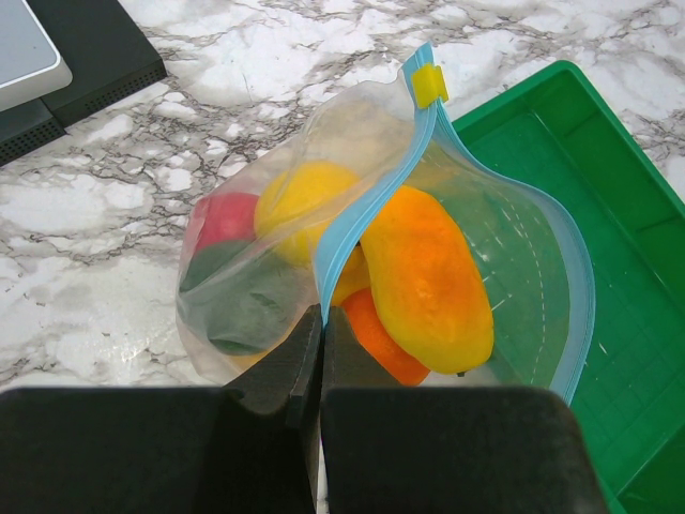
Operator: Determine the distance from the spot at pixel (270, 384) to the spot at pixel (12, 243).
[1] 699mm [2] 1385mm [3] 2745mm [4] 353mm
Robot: [4]
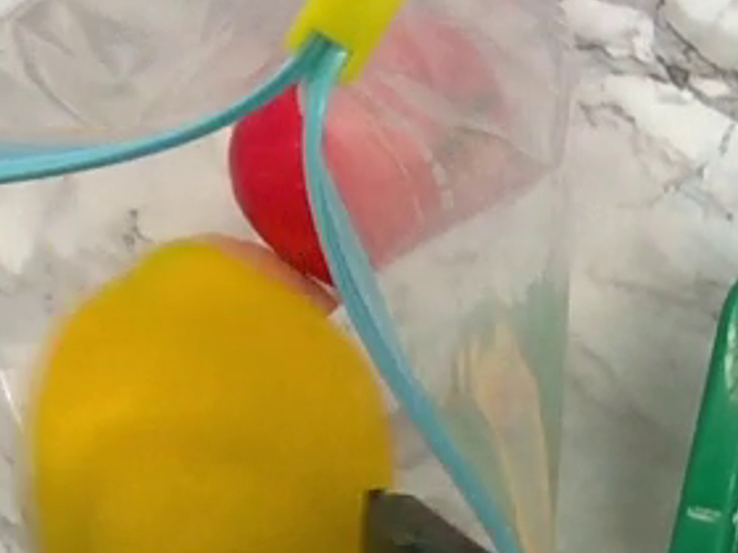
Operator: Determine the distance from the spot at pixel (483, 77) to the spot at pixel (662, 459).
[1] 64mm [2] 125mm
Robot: [2]
